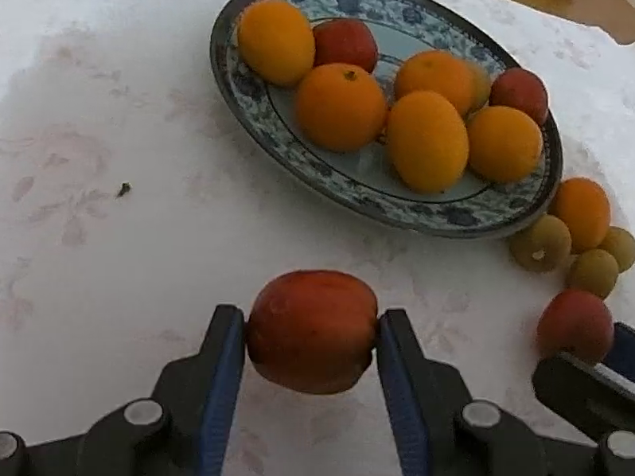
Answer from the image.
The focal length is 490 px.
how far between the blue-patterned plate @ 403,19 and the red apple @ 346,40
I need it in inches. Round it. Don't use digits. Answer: three inches
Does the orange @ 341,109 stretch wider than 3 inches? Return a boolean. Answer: false
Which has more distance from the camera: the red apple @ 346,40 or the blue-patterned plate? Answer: the blue-patterned plate
